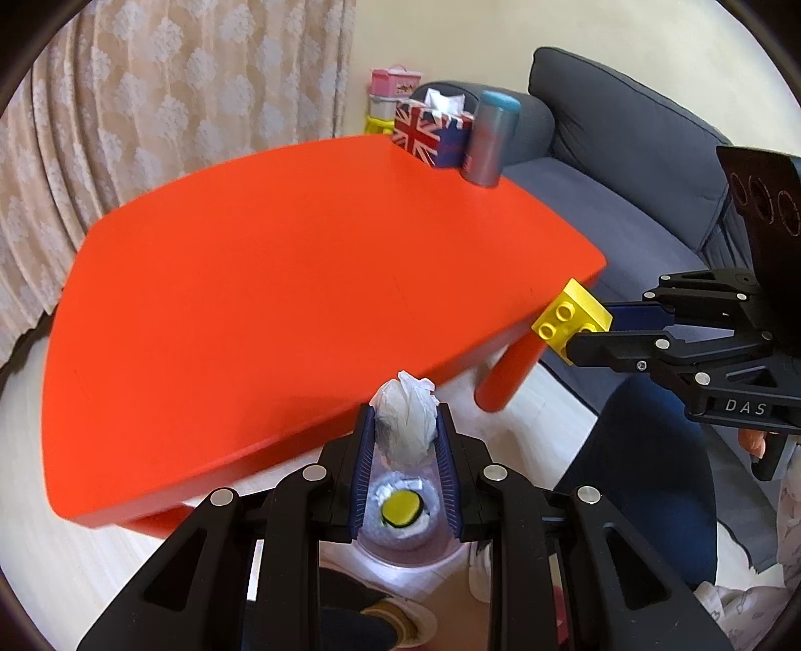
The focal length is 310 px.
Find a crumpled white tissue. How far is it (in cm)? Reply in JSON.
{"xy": [406, 426], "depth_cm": 10.9}
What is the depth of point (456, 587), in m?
0.476
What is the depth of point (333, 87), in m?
1.008
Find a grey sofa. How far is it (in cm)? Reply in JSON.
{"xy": [626, 166], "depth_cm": 67.6}
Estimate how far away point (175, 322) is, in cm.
22.2
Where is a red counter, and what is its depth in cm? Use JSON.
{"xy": [281, 281], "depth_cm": 26.5}
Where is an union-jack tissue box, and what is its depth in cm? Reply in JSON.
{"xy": [431, 133], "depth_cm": 43.0}
